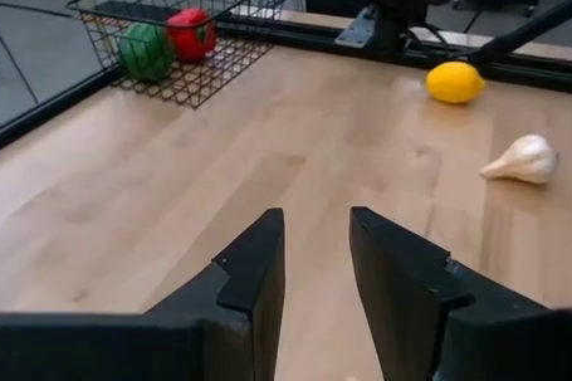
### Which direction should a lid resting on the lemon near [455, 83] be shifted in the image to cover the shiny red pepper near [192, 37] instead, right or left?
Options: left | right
left

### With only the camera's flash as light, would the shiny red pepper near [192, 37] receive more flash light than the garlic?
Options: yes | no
no

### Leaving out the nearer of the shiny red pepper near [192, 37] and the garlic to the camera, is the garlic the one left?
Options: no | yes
no

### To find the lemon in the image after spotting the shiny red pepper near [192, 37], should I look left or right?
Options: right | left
right

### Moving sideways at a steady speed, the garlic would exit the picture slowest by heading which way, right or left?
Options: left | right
left

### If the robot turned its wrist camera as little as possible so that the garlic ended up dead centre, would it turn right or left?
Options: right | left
right

